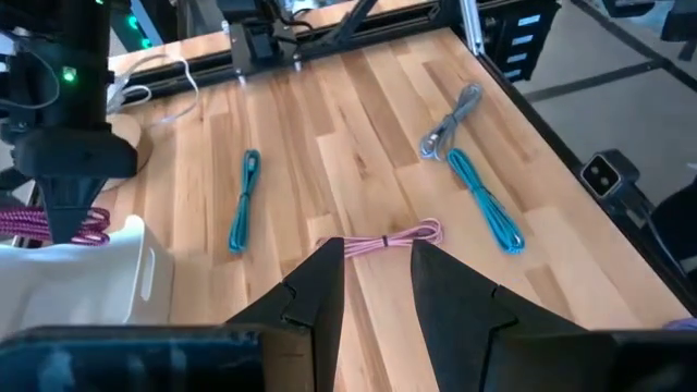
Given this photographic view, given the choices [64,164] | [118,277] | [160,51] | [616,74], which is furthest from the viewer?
[616,74]

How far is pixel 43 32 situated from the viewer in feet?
0.80

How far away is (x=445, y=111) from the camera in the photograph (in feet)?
1.86

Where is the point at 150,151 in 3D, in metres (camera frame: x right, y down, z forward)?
(-0.326, -0.077, 0.572)

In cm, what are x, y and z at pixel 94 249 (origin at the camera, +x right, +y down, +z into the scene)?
(-31.3, 6.2, 42.6)

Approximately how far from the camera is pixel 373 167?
0.51m

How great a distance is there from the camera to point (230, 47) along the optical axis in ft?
2.26

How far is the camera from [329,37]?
676 mm

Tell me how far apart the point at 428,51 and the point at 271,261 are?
0.49 meters

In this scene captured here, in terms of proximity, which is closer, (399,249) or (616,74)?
(399,249)

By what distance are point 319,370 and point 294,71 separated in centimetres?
67.0

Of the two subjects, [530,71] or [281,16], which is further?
[530,71]

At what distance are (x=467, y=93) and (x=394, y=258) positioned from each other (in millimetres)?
306

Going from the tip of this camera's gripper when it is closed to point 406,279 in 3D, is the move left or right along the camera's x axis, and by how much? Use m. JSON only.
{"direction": "right", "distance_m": 0.055}

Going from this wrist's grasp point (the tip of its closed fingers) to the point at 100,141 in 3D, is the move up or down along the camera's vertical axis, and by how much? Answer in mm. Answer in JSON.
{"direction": "up", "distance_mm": 58}

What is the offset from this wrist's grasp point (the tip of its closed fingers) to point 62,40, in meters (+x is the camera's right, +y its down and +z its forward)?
(-0.216, -0.132, 0.139)

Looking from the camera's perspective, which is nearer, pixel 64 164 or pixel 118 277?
pixel 64 164

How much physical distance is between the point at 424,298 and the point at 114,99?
0.71 meters

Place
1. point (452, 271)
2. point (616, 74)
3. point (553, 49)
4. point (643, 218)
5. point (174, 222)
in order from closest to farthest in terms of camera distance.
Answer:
point (452, 271) → point (643, 218) → point (174, 222) → point (616, 74) → point (553, 49)

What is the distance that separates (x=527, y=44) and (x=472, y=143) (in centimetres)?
42.3

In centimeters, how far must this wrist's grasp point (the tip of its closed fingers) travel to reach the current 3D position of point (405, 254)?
32.9

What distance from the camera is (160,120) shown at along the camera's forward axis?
0.62 metres

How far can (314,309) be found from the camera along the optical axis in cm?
6.3

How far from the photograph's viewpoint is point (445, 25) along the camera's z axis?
27.67 inches

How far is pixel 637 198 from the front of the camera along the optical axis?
40.1 centimetres

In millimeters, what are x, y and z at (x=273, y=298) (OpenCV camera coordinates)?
(-15, 19, 68)

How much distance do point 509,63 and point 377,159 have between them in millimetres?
499
